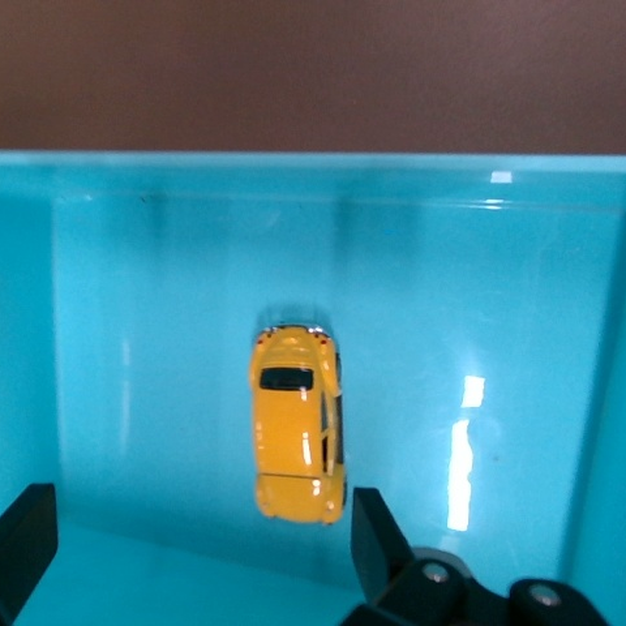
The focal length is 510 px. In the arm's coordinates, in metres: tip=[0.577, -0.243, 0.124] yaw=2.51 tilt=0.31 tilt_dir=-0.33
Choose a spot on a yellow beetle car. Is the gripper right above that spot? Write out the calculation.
Yellow beetle car: pixel (295, 361)
Spot straight below the gripper: (270, 402)
Offset right in the image ≈ 0.012 m
Offset up in the image ≈ 0.020 m
Image right, in the arm's axes = (cos(yaw), sin(yaw)) = (cos(2.51), sin(2.51)) = (-0.807, 0.590)
Image up, in the arm's axes = (-sin(yaw), cos(yaw)) = (-0.590, -0.807)
Move = offset right × image right + offset up × image up = 0.012 × (-0.807, 0.590) + 0.020 × (-0.590, -0.807) = (-0.021, -0.009) m
Target = tip + move = (0.577, -0.243) + (-0.021, -0.009) = (0.556, -0.252) m
Length of the move = √((-0.021)² + (-0.009)²) = 0.023 m
Lined up (within 0.02 m)? 0.023 ≥ 0.02, so no
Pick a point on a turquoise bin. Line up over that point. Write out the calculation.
Turquoise bin: pixel (80, 299)
Spot straight below the gripper: (270, 402)
Offset right in the image ≈ -0.126 m
Offset up in the image ≈ 0.039 m
Image right, in the arm's axes = (cos(yaw), sin(yaw)) = (cos(2.51), sin(2.51)) = (-0.807, 0.590)
Image up, in the arm's axes = (-sin(yaw), cos(yaw)) = (-0.590, -0.807)
Move = offset right × image right + offset up × image up = -0.126 × (-0.807, 0.590) + 0.039 × (-0.590, -0.807) = (0.079, -0.106) m
Target = tip + move = (0.577, -0.243) + (0.079, -0.106) = (0.656, -0.349) m
Length of the move = √(0.079² + (-0.106)²) = 0.132 m
Already lined up (within 0.02 m)? 0.132 ≥ 0.02, so no
